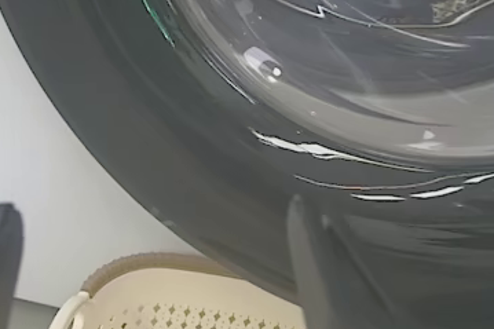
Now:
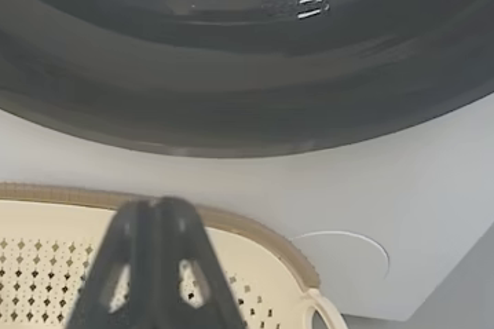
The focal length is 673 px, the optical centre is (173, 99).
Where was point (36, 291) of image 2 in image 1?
out of view
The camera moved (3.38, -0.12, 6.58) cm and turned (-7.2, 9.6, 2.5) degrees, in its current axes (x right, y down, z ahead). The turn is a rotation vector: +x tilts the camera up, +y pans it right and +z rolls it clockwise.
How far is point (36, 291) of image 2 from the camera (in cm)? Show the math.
Same point in image 1: out of view, so can't triangulate
Depth ≈ 50.3 cm
